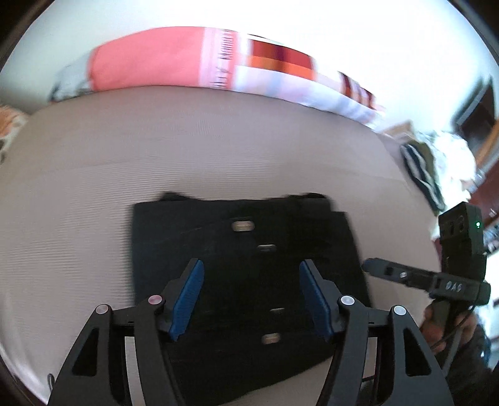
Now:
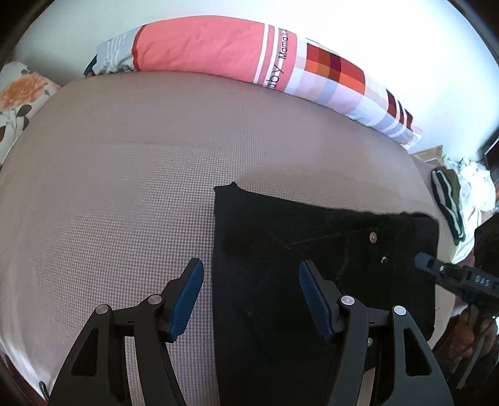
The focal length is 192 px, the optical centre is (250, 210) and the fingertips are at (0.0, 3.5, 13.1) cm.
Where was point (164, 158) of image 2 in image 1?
[126, 174]
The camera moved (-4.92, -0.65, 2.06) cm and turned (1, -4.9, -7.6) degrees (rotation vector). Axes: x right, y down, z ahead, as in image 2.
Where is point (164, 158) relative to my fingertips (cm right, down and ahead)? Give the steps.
Same point in image 1: (126, 174)
Lens distortion: too large to triangulate
Depth ≈ 21.7 cm
Right of the camera ≈ -10.7 cm
Down from the camera ≈ -6.5 cm
From the fingertips = (right, down, depth) - fingertips = (-10.7, -6.5, 21.7) - (0.0, 3.5, 13.1) = (-10.7, -10.0, 8.6) cm
Between the fingers? no
